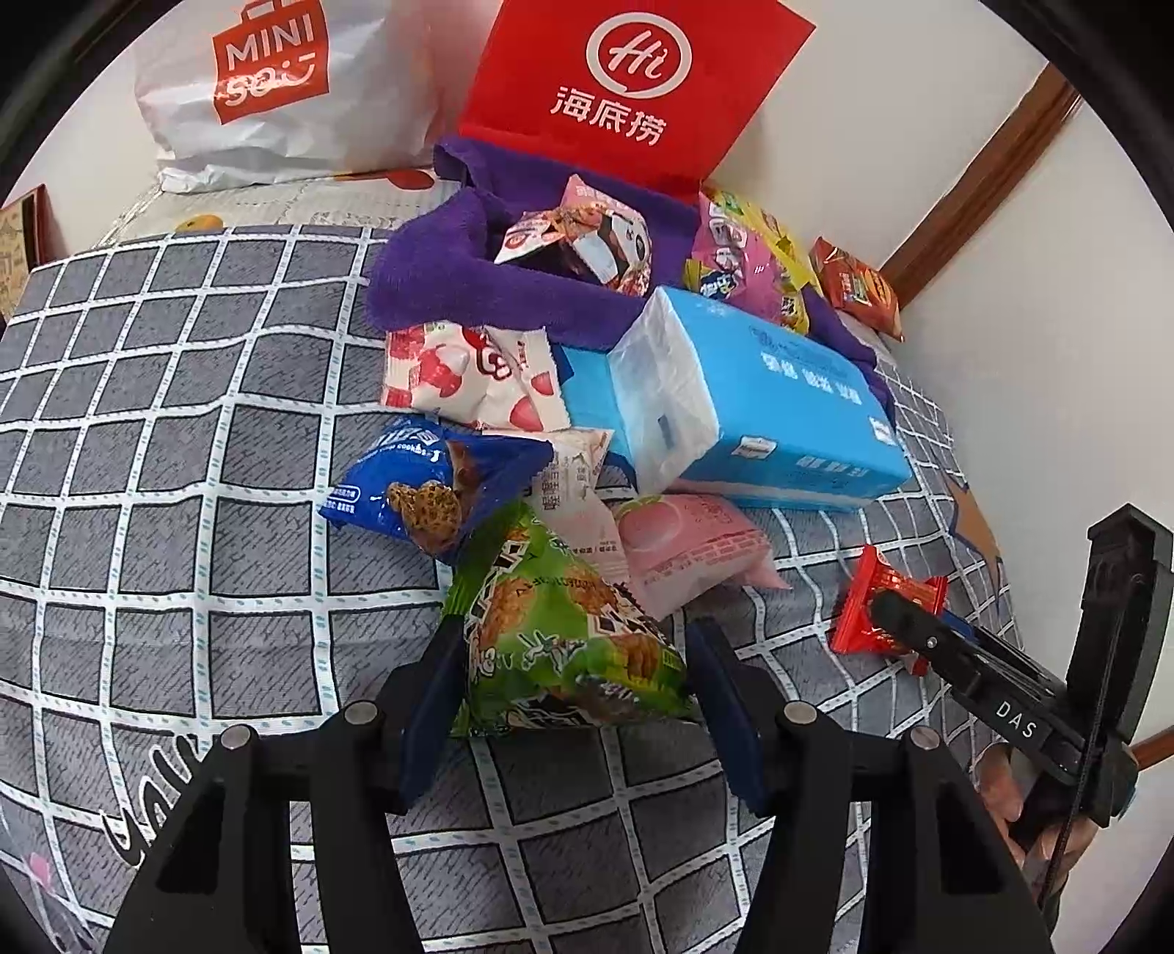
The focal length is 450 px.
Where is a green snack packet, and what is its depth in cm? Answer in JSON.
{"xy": [564, 650], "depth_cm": 9.6}
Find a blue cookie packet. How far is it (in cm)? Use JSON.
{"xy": [425, 485], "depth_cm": 11.8}
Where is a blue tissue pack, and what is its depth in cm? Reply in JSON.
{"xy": [723, 402], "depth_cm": 15.4}
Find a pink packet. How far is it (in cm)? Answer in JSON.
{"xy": [687, 544], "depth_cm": 16.1}
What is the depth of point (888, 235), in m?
0.497
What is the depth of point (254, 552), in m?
0.120
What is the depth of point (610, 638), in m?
0.098
